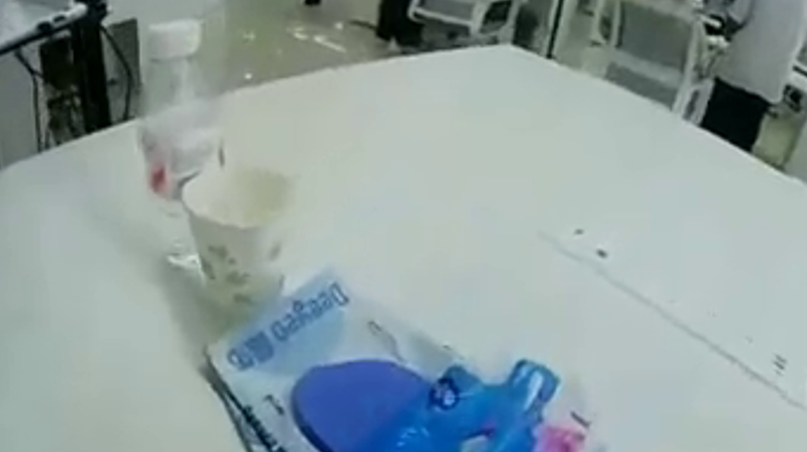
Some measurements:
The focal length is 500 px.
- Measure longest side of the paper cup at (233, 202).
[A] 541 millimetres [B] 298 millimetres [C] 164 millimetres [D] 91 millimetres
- D
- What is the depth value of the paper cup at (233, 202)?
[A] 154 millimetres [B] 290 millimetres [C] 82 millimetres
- B
